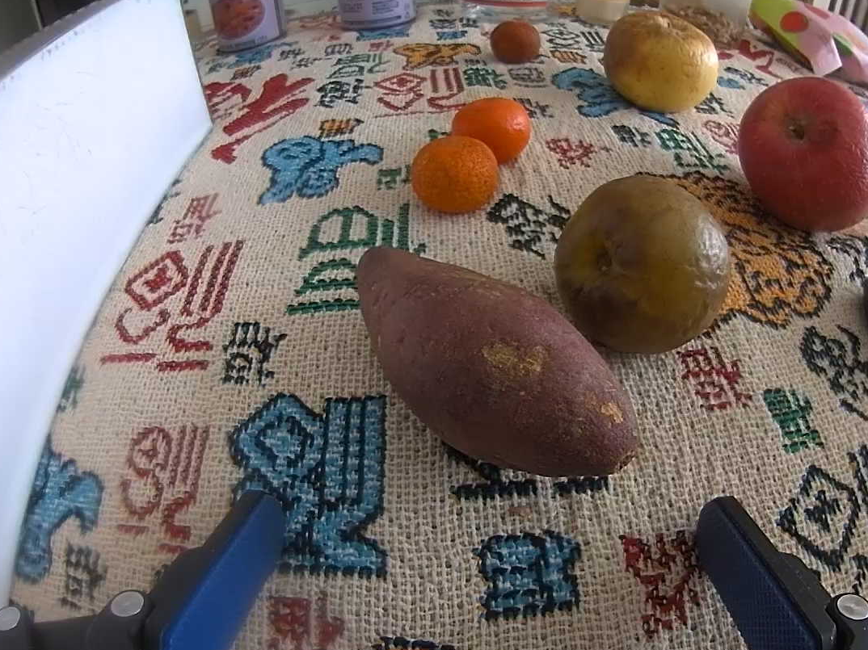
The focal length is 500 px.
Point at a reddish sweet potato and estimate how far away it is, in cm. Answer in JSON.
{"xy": [478, 356], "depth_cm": 9.7}
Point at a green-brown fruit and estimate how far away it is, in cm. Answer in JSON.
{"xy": [644, 261], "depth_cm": 11.4}
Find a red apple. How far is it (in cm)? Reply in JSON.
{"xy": [810, 148], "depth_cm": 14.8}
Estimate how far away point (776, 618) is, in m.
0.068
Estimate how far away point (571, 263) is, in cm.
13.1
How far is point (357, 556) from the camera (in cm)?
10.8
